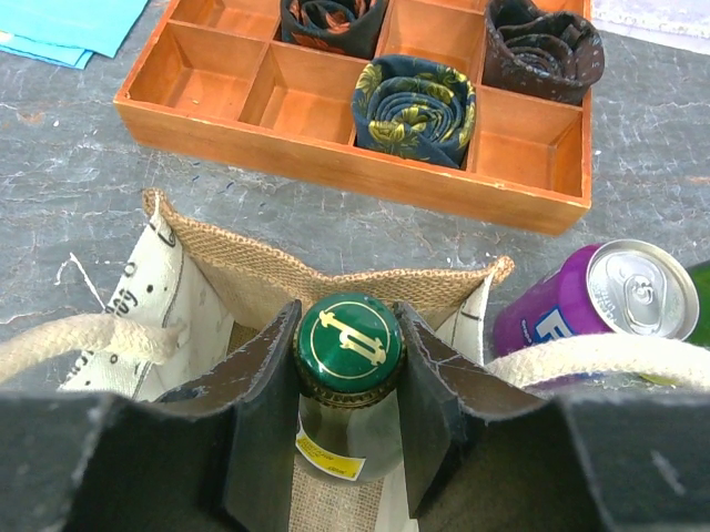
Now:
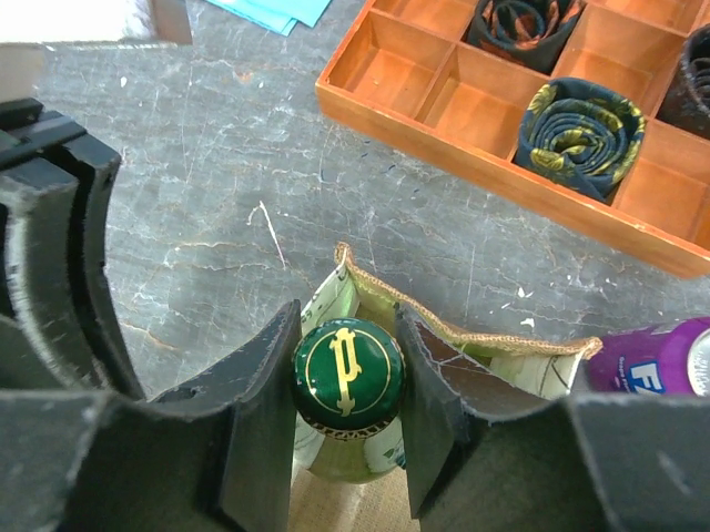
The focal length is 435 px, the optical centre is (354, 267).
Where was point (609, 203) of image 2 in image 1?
[463, 168]
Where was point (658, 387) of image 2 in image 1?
[568, 334]
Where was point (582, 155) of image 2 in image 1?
[426, 132]
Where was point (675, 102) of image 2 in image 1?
[494, 65]
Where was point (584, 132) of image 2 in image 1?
[420, 109]
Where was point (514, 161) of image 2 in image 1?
[356, 144]
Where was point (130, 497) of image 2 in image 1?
on the gripper
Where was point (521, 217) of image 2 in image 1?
[384, 209]
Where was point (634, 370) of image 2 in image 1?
[539, 328]
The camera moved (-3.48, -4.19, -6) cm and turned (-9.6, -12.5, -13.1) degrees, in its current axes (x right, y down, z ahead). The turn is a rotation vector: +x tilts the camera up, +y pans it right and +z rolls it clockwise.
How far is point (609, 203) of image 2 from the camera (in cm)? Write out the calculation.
In image 1: (463, 168)
Lens distortion: small
With the camera's turn undone = (463, 168) rotated by (9.6, 12.5, 13.1) degrees = (612, 119)
Shift in y = 119 - 203 = -84 px
Pixels from centre = 119 - 267 = -148 px
Depth = (focal length * move down - pixels from centre * move ahead) / shift = (435 * (-4.19) - (-148) * (-6)) / (-84) = (-1822.65 - 888) / (-84) = -2710.65 / (-84) = 32.3 cm
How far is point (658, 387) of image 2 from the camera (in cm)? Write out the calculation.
In image 1: (568, 334)
Lens distortion: small
With the camera's turn undone = (568, 334) rotated by (9.6, 12.5, 13.1) degrees = (679, 329)
Shift in y = 329 - 387 = -58 px
Pixels from centre = 329 - 267 = 62 px
Depth = (focal length * move down - pixels from centre * move ahead) / shift = (435 * (-4.19) - 62 * (-6)) / (-58) = (-1822.65 - (-372)) / (-58) = -1450.65 / (-58) = 25.0 cm
